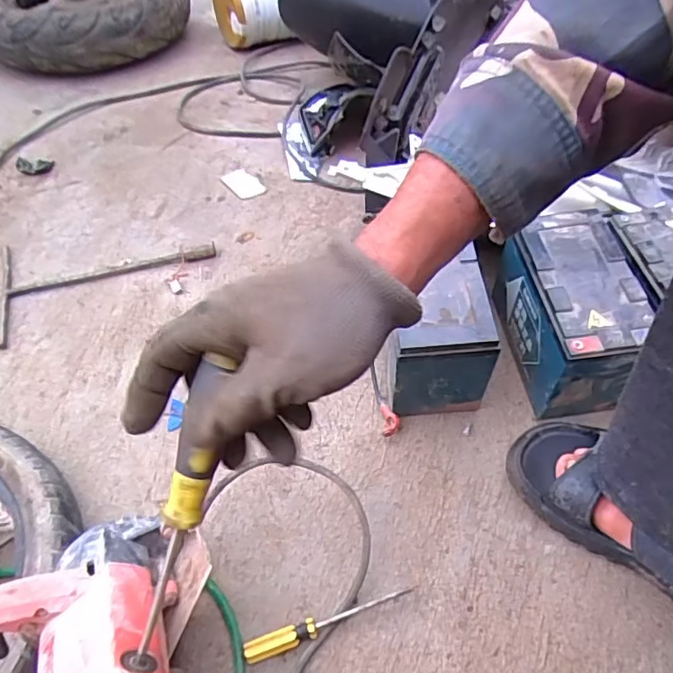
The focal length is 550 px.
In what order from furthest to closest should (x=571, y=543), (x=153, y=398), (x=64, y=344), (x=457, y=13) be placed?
(x=457, y=13), (x=64, y=344), (x=571, y=543), (x=153, y=398)

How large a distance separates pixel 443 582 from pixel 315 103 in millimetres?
715

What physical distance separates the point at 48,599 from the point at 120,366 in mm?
349

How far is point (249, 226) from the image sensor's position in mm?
804

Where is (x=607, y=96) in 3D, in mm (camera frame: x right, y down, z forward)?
(130, -112, 269)

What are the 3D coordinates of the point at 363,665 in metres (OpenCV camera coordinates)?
(0.024, 0.293, 0.461)

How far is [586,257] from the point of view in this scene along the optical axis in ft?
1.87

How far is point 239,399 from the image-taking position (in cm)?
25.7

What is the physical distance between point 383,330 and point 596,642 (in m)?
0.40

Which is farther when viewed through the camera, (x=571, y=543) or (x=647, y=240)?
(x=647, y=240)

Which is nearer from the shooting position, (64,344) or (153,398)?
(153,398)

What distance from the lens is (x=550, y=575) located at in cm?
49.6

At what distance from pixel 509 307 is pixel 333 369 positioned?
1.451 ft

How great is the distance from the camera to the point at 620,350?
19.96 inches

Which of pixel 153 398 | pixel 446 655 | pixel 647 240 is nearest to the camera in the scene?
pixel 153 398

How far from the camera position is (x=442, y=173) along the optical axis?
0.886ft

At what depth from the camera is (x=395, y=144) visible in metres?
0.73

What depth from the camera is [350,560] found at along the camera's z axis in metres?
0.52

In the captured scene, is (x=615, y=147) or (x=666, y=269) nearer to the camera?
(x=615, y=147)

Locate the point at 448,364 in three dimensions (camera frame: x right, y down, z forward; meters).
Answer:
(0.111, 0.030, 0.535)

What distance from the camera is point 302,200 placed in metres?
0.83

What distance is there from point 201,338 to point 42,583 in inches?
9.81

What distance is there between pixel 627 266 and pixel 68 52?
0.92m
